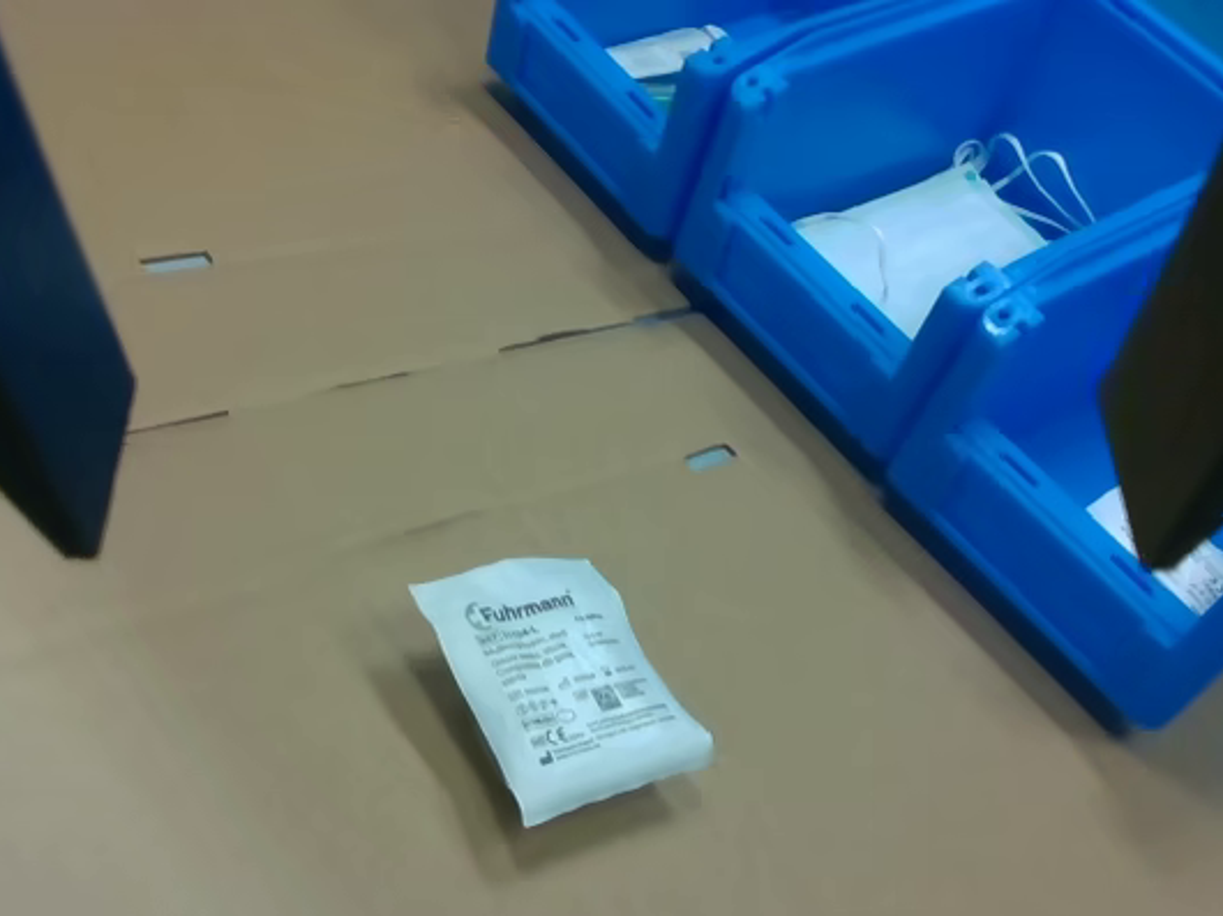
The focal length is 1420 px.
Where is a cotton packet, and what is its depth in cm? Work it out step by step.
Location: (561, 688)
Opposite edges: (510, 558), (623, 793)
Span in the image = √((623 − 510)² + (793 − 558)²) = 261 px
True span ≈ 8.6 cm
Distance = focal length × true span / span in the image = 1420 × 8.6 / 261 = 46.8 cm
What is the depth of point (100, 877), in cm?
37.6
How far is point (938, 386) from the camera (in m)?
0.564
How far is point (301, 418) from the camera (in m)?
0.520
